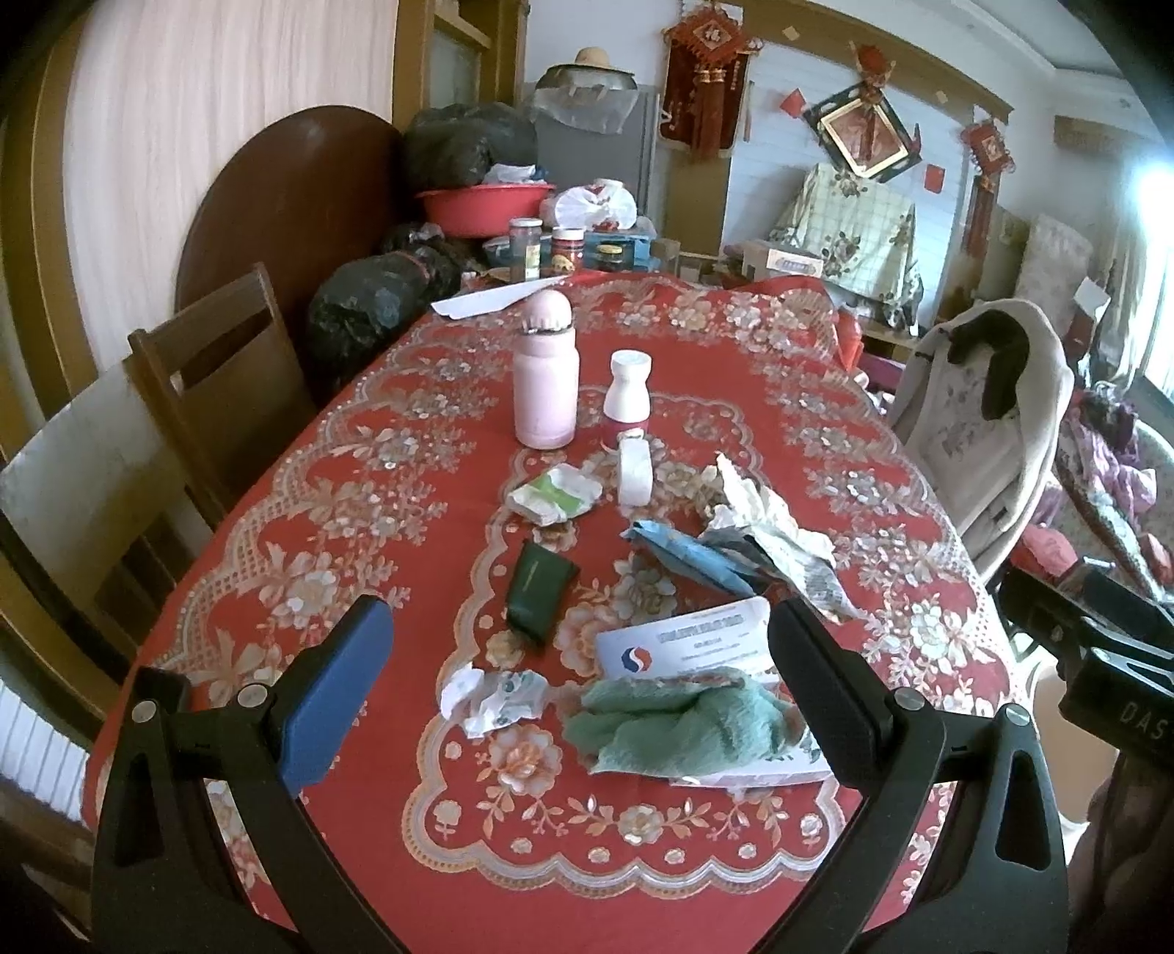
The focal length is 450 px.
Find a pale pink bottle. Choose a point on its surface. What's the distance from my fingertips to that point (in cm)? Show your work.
Where the fingertips would meet: at (580, 597), depth ≈ 13.1 cm
Pale pink bottle: at (544, 349), depth ≈ 42.0 cm
Forward = object depth − fingertip depth = 42.0 − 13.1 = 28.9 cm
Right of the fingertips ≈ -3.6 cm
Down from the fingertips ≈ -16.0 cm
Straight-line distance = √(forward² + right² + down²) = √(28.9² + (-3.6)² + (-16.0)²) = 33.2 cm
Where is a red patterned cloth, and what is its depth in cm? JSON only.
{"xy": [475, 846], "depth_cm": 19.2}
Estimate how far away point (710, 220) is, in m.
2.374
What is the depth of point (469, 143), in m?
1.017
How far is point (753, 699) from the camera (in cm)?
18.9
